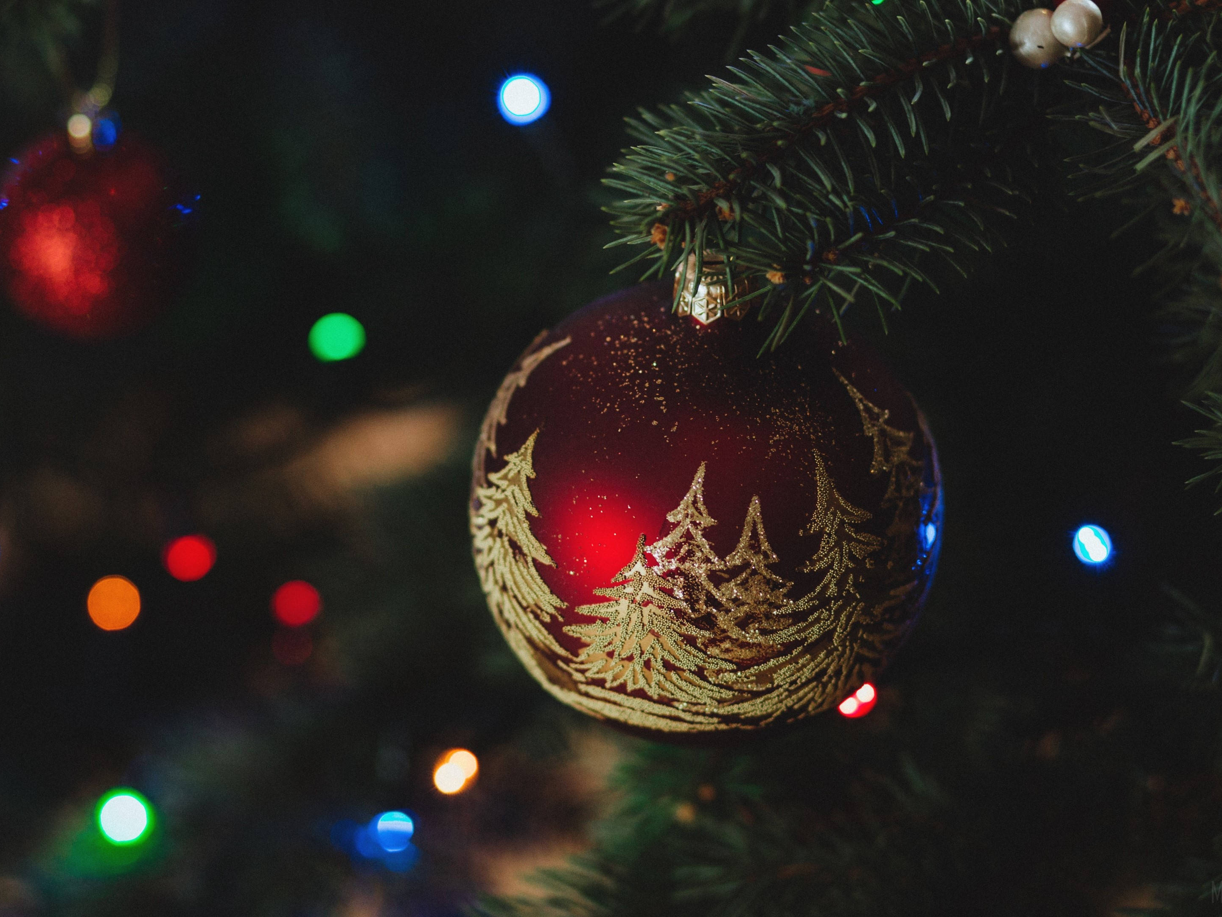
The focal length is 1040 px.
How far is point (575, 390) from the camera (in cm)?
18.1
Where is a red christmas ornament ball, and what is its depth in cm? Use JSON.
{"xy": [701, 519], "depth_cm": 16.9}
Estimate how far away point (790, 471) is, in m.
0.171
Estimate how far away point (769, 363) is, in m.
0.178
